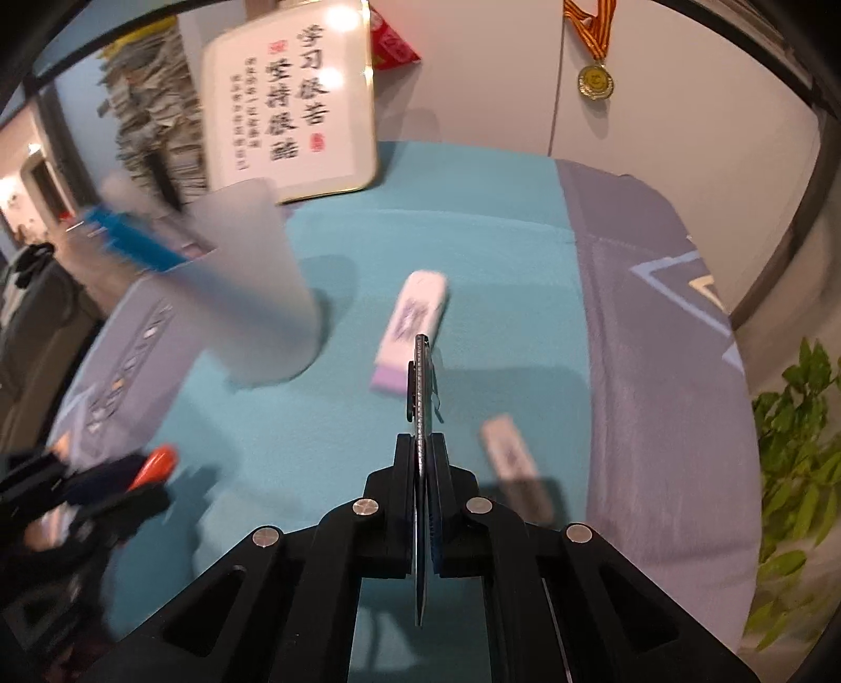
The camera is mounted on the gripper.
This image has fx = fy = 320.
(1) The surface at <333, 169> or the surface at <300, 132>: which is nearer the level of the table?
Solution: The surface at <333, 169>.
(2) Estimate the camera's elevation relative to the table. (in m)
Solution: 0.149 m.
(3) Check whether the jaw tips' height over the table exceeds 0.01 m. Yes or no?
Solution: Yes.
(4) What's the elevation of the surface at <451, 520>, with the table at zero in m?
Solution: 0.063 m.
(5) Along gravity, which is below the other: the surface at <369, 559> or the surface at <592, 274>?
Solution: The surface at <592, 274>.
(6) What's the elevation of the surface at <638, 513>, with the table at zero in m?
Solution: 0.000 m.
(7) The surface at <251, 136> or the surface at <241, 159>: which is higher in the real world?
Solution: The surface at <251, 136>.
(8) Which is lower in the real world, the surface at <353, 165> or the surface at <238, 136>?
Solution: The surface at <353, 165>.
